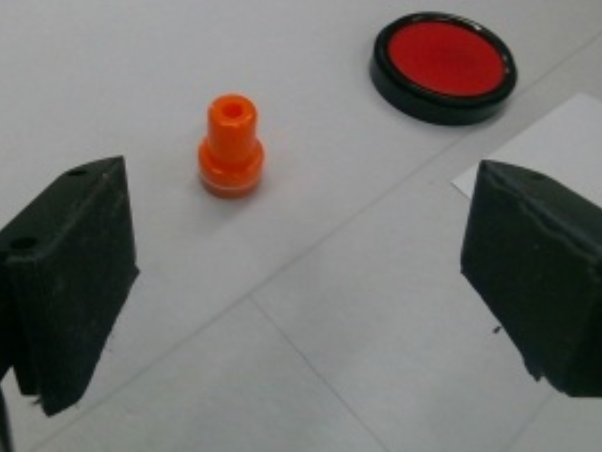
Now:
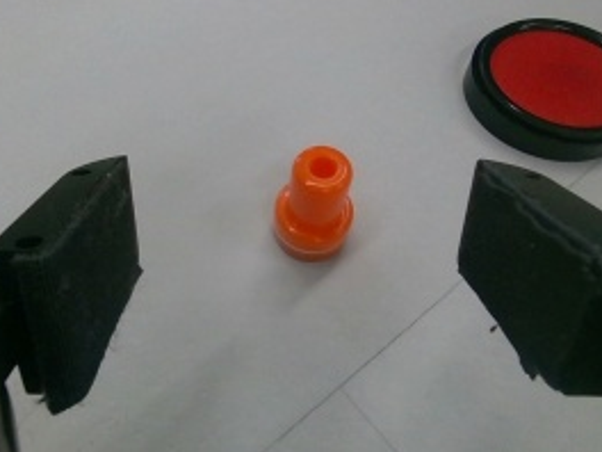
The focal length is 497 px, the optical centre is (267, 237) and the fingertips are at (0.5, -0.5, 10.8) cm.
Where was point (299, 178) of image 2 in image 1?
[213, 120]
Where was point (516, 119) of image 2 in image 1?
[410, 91]
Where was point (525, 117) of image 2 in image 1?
[417, 90]
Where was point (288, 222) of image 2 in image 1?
[209, 163]
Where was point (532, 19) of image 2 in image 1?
[421, 12]
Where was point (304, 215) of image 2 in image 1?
[220, 155]
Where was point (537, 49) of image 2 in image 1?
[425, 36]
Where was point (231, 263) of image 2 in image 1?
[161, 201]
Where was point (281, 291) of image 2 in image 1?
[203, 223]
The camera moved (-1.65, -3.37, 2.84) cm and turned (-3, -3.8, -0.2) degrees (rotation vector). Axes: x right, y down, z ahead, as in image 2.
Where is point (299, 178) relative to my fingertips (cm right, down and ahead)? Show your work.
Match in image 1: (213, 120)
Lens distortion: small
Corrected for the turn = (213, 120) rotated by (3, 3.8, 0.2) degrees = (246, 93)
Disparity in y = 93 - 178 = -85 px
Pixels from centre = 93 - 237 = -144 px
Depth = (focal length × move down - pixels from centre × move ahead) / disparity = (497 × (-3.37) - (-144) × 2.84) / (-85) = (-1674.89 - (-408.96)) / (-85) = -1265.93 / (-85) = 14.9 cm
Right of the camera = (x - centre x) × depth / focal length = (299 - 267) × 14.9 / 497 = 1.0 cm
Down from the camera = (y - centre y) × depth / focal length = (178 - 237) × 14.9 / 497 = -1.8 cm
Offset = (right, down, depth) - fingertips = (1.0, -1.8, 14.9) - (0.5, -0.5, 10.8) = (0.5, -1.3, 4.1) cm
Between the fingers? no
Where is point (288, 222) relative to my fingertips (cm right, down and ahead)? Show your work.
Match in image 1: (209, 163)
Lens distortion: small
Corrected for the turn = (209, 163) rotated by (3, 3.8, 0.2) degrees = (242, 136)
Disparity in y = 136 - 222 = -86 px
Pixels from centre = 136 - 237 = -101 px
Depth = (focal length × move down - pixels from centre × move ahead) / disparity = (497 × (-3.37) - (-101) × 2.84) / (-86) = (-1674.89 - (-286.84)) / (-86) = -1388.05 / (-86) = 16.1 cm
Right of the camera = (x - centre x) × depth / focal length = (288 - 267) × 16.1 / 497 = 0.7 cm
Down from the camera = (y - centre y) × depth / focal length = (222 - 237) × 16.1 / 497 = -0.5 cm
Offset = (right, down, depth) - fingertips = (0.7, -0.5, 16.1) - (0.5, -0.5, 10.8) = (0.2, 0.0, 5.3) cm
Between the fingers? no
